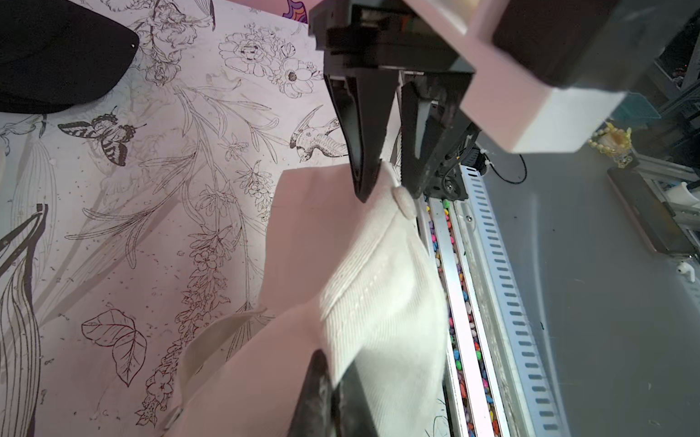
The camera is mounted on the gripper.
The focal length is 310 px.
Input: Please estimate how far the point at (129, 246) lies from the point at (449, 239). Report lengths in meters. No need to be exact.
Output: 0.38 meters
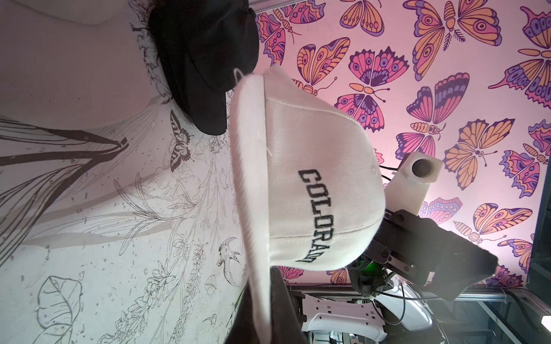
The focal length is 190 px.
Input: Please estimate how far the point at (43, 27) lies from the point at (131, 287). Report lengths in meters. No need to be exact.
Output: 0.23 meters
